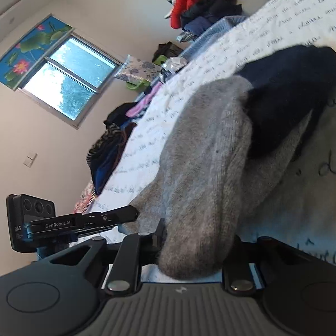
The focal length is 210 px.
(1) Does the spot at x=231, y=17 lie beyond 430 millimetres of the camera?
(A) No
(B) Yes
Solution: B
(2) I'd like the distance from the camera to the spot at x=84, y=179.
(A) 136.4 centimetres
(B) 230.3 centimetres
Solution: B
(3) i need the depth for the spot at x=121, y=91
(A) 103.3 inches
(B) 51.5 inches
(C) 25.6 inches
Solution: A
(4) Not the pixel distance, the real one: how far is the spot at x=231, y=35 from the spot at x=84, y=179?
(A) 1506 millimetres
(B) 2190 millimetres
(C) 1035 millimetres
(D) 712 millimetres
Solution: B
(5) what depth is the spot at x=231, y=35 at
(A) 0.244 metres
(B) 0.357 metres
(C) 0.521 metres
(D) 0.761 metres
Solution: C
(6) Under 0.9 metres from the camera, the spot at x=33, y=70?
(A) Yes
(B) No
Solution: B
